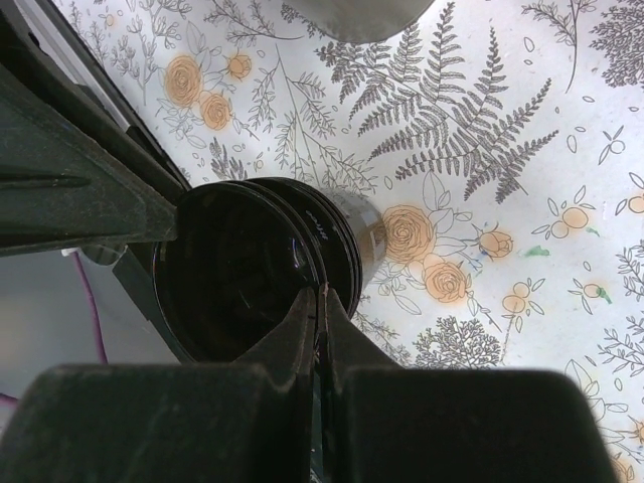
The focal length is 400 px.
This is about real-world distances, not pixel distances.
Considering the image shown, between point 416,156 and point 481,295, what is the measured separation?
9.7cm

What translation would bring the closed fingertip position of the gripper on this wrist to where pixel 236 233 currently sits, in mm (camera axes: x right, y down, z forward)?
(-43, -25, 55)

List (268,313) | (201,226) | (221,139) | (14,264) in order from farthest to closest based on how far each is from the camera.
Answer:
(14,264)
(221,139)
(268,313)
(201,226)

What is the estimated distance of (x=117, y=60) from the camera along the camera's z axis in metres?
0.343

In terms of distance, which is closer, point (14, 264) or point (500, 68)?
point (500, 68)

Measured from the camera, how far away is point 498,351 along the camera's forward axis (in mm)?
251

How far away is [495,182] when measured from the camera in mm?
235

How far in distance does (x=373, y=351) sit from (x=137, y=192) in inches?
4.15

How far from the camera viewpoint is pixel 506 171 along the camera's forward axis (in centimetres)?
23.1

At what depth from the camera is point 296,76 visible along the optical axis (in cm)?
27.6

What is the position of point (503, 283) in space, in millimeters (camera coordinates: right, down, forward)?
(112, 23, 243)

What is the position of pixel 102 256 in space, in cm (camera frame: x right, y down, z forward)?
(-22.4, 1.0, 39.9)

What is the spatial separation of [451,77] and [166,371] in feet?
0.811

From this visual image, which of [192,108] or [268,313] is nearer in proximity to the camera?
[268,313]

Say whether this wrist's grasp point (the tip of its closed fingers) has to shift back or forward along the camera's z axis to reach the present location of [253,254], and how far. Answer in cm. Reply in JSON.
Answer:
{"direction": "forward", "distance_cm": 6.3}

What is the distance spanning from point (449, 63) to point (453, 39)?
13mm

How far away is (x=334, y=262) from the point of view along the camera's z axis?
0.166m

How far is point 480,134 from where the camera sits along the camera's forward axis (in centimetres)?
23.4

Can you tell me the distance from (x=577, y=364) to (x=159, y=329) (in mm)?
344

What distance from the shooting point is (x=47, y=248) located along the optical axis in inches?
5.33

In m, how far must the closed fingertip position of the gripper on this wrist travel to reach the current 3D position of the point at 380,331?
0.147

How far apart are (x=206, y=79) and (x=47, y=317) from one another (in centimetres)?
34.9

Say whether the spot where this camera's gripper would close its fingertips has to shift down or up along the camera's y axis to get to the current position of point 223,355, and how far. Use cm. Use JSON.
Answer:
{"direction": "down", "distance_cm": 3.3}

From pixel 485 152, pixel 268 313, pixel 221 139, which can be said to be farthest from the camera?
pixel 221 139

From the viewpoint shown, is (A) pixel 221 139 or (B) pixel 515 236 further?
(A) pixel 221 139

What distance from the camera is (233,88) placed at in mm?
299

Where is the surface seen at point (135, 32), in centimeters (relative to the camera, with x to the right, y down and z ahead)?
(-15.8, -18.0, 32.9)
